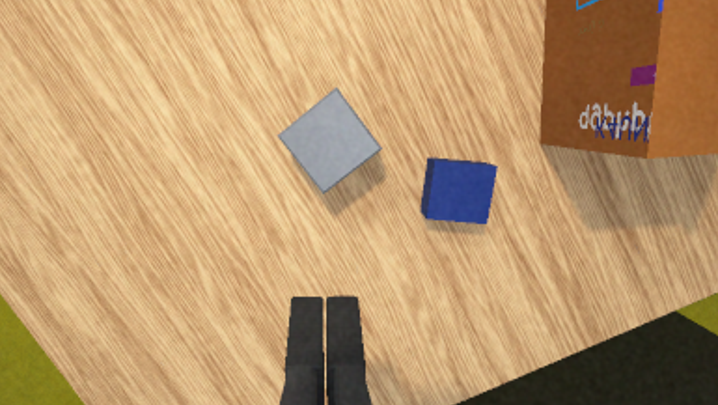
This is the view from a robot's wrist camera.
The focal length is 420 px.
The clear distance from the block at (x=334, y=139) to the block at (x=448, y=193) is 3.7 cm.
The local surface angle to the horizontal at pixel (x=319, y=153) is 0 degrees.
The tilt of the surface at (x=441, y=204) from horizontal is 0 degrees.
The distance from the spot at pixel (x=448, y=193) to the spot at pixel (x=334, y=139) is 8.5 cm.
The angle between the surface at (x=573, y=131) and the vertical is 0 degrees.
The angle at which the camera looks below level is 78 degrees.
